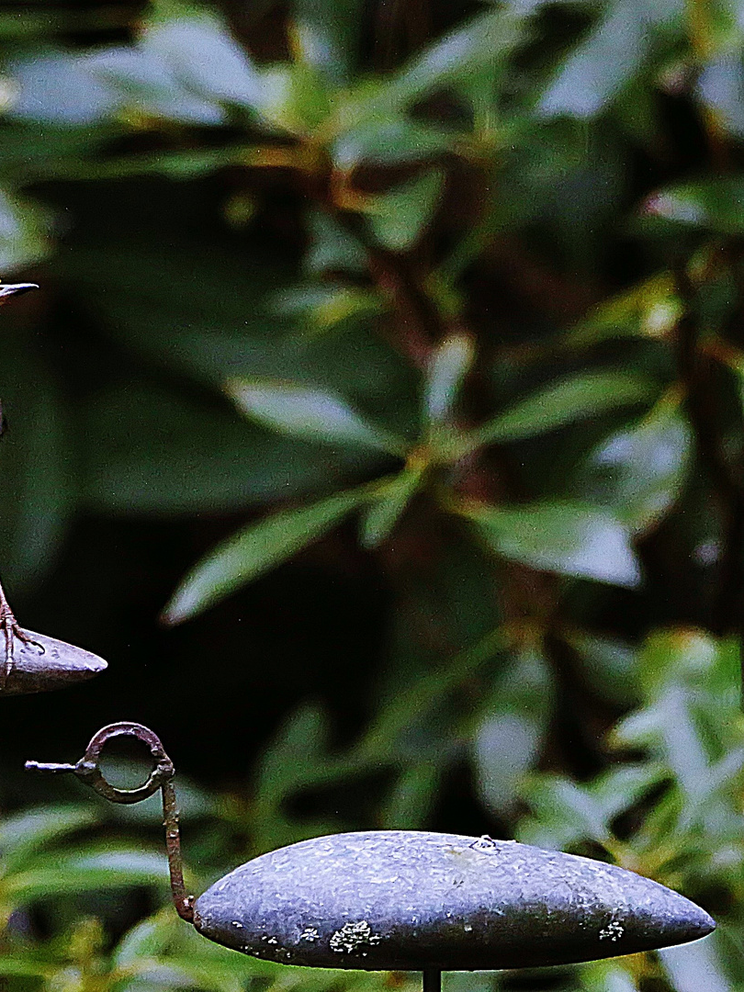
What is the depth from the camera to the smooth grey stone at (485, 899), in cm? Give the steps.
Opposite edges: (195, 912), (710, 915)
Real size across the line of sight ≈ 18.6 cm
Apparent size = √((710 - 195)² + (915 - 912)²) = 515 px
Focal length ≈ 23560 px
Distance from the camera = focal length × real size / apparent size = 23560 × 18.6 / 515 = 850.9 cm
